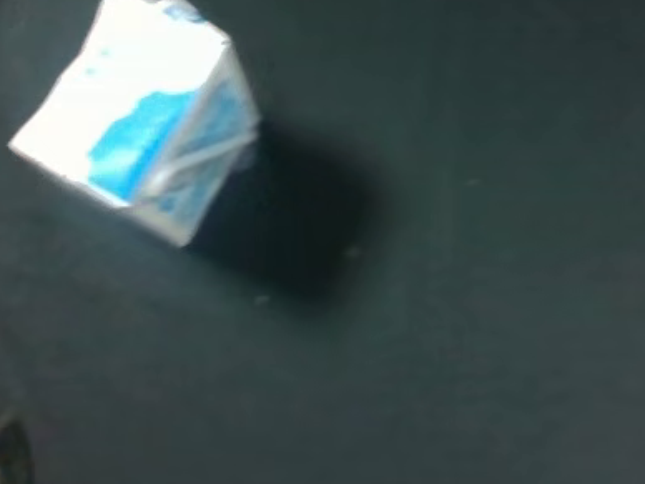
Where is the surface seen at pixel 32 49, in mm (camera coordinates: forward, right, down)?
(442, -124, -83)

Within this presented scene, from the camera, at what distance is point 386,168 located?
0.429 metres

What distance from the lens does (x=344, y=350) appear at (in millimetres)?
416

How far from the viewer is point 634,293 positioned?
0.418 m

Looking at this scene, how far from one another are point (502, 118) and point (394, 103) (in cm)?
4.7

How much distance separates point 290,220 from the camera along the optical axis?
42.6 cm

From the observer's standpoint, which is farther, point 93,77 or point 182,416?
point 182,416

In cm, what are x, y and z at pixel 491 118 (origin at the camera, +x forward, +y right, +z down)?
(43.2, 7.3, -5.3)

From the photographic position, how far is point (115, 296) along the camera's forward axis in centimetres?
42.2

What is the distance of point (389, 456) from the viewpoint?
40.9 cm

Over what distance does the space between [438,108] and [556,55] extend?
0.058 meters

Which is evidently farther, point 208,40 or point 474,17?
point 474,17

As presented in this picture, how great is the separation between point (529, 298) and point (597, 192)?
5.5cm

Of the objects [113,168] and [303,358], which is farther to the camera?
[303,358]

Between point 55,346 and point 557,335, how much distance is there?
20.4 centimetres

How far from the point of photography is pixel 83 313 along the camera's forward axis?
42.1 cm

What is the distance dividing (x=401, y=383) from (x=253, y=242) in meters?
0.084

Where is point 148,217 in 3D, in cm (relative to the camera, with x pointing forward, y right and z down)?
(34.7, -5.8, -0.9)

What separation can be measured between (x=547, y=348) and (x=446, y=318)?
4.3 cm

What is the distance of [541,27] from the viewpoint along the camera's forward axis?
440mm

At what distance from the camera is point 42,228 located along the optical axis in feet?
1.404
